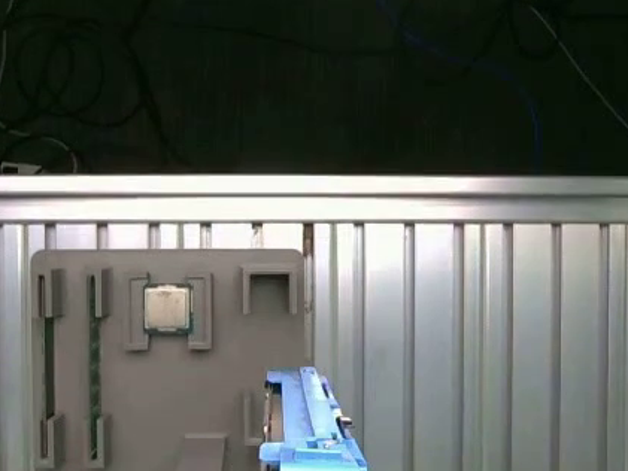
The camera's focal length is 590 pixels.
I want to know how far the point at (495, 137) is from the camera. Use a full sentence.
The scene depth at the point at (495, 137) is 4.4 ft.
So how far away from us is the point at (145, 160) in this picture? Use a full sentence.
Along the camera's viewing axis, the point at (145, 160) is 4.2 ft out.
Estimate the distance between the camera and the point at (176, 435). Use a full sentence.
The distance between the lens and the point at (176, 435) is 1.4 ft.
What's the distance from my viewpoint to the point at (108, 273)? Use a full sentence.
Looking through the camera, the point at (108, 273) is about 1.4 ft away.
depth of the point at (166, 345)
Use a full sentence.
The point at (166, 345) appears at a camera distance of 1.4 ft.
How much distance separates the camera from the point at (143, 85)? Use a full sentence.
Looking through the camera, the point at (143, 85) is about 4.2 ft away.
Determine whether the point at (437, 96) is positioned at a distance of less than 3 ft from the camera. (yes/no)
no
